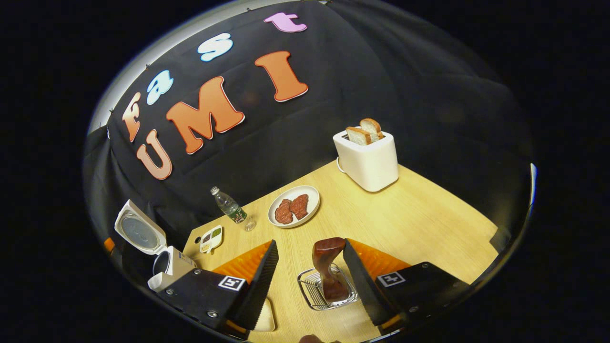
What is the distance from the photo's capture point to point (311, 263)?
0.299 m

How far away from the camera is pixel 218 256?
44.9 cm

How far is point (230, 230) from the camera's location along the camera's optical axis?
576 mm

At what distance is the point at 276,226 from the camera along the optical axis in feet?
1.591

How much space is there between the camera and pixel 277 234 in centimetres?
44.8

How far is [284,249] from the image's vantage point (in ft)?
1.233

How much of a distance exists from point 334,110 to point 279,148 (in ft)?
1.110

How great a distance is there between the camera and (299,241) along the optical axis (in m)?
0.380

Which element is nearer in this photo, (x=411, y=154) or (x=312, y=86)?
(x=312, y=86)

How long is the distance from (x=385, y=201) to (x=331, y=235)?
17.5 centimetres

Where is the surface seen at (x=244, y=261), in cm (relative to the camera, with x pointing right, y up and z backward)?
(-4.8, -7.8, -9.4)

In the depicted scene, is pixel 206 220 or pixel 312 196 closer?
pixel 312 196

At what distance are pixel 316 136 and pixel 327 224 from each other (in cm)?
48.7

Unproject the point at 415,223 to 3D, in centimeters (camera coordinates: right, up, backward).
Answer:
(24.3, -12.3, -25.7)

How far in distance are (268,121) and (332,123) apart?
311mm

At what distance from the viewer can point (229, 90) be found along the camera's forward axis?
21.01 inches

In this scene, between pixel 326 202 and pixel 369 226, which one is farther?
pixel 326 202
